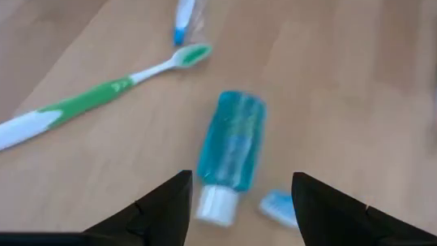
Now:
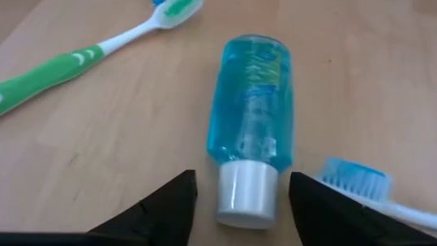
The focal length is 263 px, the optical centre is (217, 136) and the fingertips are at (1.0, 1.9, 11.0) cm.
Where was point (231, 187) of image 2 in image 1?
[209, 202]
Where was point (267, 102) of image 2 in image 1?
[240, 149]
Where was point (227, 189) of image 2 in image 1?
[207, 202]
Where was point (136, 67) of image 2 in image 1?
[156, 96]
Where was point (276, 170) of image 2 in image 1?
[238, 194]
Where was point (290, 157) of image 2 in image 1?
[248, 187]
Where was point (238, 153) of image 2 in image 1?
[216, 180]
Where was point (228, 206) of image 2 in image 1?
[205, 213]
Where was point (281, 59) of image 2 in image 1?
[258, 115]
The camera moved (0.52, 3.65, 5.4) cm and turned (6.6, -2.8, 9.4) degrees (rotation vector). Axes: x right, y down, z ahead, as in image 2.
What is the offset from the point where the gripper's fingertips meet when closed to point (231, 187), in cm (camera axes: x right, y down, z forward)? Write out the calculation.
Match in image 1: (209, 202)
Lens distortion: small
With the camera's turn undone = (209, 202) rotated by (-6.6, 2.8, -9.4) degrees = (236, 235)
Shift in y = 235 - 187 = 48 px
Pixels from centre = 235 - 136 = 99 px
Depth = (focal length * move down - pixels from centre * move ahead) / shift = (263 * 3.65 - 99 * 5.4) / 48 = (959.95 - 534.6) / 48 = 425.35 / 48 = 8.9 cm
Right of the camera = (x - centre x) * depth / focal length = (231 - 217) * 8.9 / 263 = 0.5 cm
Down from the camera = (y - centre y) * depth / focal length = (187 - 136) * 8.9 / 263 = 1.7 cm
From the fingertips = (right, down, depth) - fingertips = (0.5, 1.7, 8.9) - (1.0, 1.9, 11.0) = (-0.5, -0.2, -2.1) cm
Would closing now pinch that exact spot? yes
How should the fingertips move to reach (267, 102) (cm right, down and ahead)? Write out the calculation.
Match in image 1: (240, 149)
Lens distortion: small
With the camera's turn undone = (240, 149) rotated by (-6.6, 2.8, -9.4) degrees = (258, 175)
Shift in y = 175 - 102 = 73 px
Pixels from centre = 175 - 136 = 39 px
Depth = (focal length * move down - pixels from centre * move ahead) / shift = (263 * 3.65 - 39 * 5.4) / 73 = (959.95 - 210.6) / 73 = 749.35 / 73 = 10.3 cm
Right of the camera = (x - centre x) * depth / focal length = (267 - 217) * 10.3 / 263 = 2.0 cm
Down from the camera = (y - centre y) * depth / focal length = (102 - 136) * 10.3 / 263 = -1.3 cm
From the fingertips = (right, down, depth) - fingertips = (2.0, -1.3, 10.3) - (1.0, 1.9, 11.0) = (1.0, -3.2, -0.7) cm
Would closing now pinch that exact spot? no
